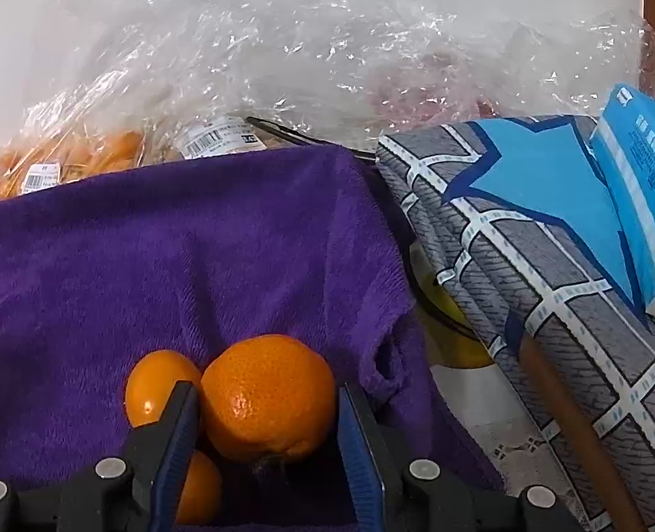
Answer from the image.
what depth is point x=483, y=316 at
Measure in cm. Maybe 15.8 centimetres.
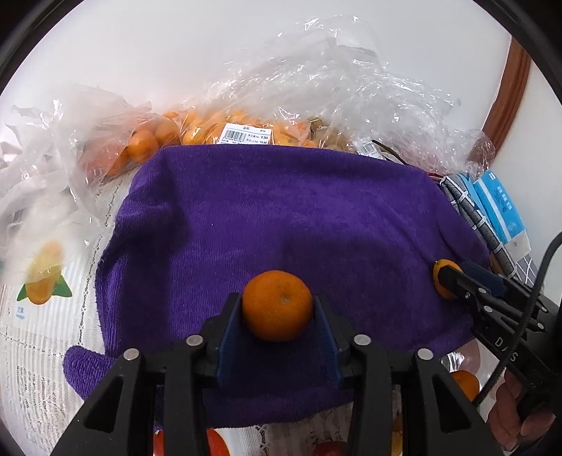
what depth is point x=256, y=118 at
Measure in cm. Maybe 24.2 centimetres.
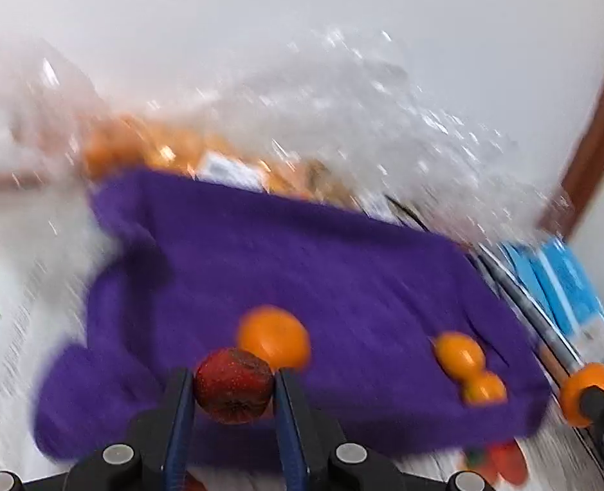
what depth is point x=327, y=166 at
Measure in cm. Maybe 42.3 centimetres.
